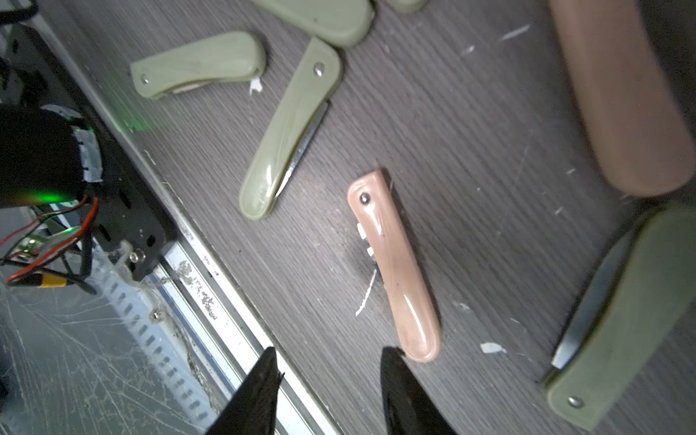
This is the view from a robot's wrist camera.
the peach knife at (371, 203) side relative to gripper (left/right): right
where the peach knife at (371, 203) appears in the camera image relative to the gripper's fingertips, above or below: above
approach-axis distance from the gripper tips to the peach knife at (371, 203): 6 cm
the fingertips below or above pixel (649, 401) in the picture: above
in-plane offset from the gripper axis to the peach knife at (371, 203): 2 cm to the right, 4 cm up
